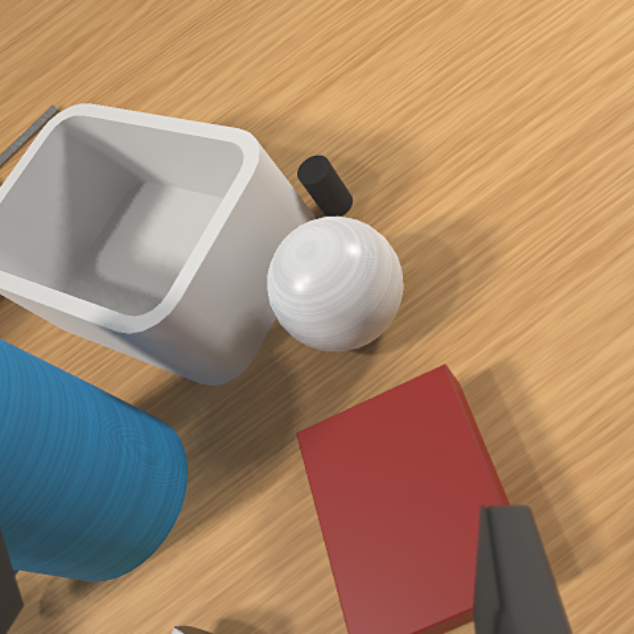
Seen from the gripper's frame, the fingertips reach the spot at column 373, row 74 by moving 0.5 cm to the right, 4.1 cm up and 32.1 cm forward.
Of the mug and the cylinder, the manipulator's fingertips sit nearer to the mug.
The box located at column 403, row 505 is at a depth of 24.7 cm.
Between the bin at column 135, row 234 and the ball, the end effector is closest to the ball.
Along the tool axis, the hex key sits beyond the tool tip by 37.4 cm.
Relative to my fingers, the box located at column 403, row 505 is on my right.
